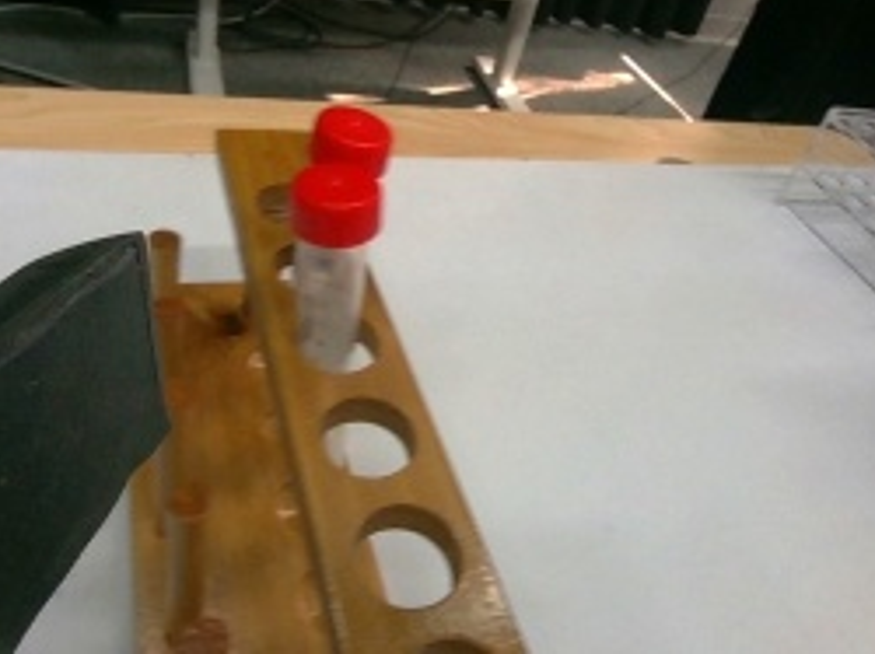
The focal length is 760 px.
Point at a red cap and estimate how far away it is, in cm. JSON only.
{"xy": [337, 190], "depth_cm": 16.9}
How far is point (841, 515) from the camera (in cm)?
30.9
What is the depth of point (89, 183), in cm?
35.4
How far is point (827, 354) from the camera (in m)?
0.395
